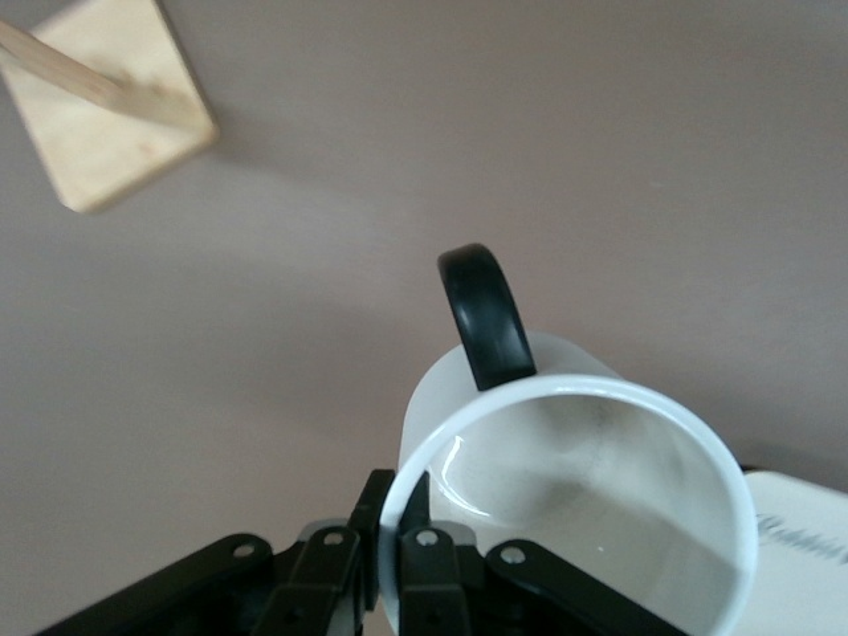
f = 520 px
handle (x, y): x=482, y=316
